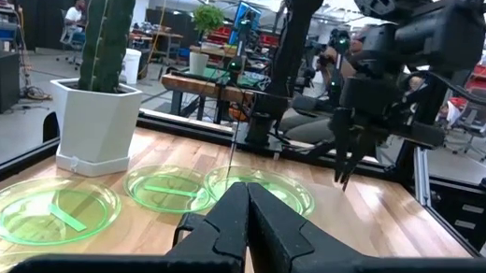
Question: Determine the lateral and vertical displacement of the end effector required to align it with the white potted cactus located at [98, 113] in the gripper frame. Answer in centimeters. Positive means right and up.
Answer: [-20.5, -6.1]

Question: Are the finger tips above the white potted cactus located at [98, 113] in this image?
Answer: no

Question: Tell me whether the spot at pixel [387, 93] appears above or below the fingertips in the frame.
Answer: above

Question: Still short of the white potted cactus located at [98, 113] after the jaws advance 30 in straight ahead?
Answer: no

